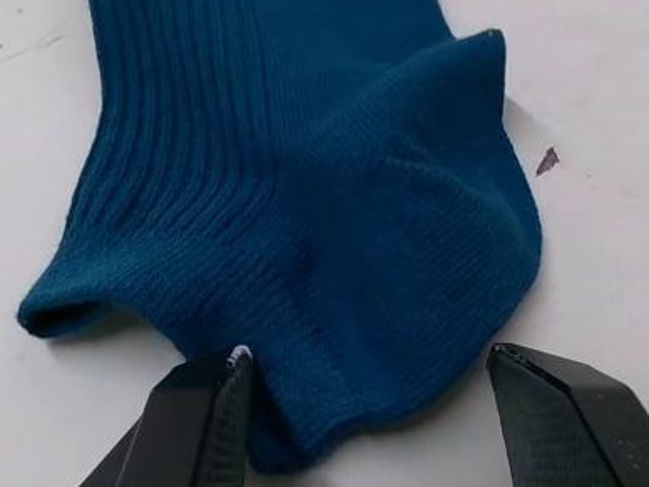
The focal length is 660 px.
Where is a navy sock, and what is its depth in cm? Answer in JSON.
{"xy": [303, 191], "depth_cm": 11.0}
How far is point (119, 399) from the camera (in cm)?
10.4
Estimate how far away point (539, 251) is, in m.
0.106
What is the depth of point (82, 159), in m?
0.127
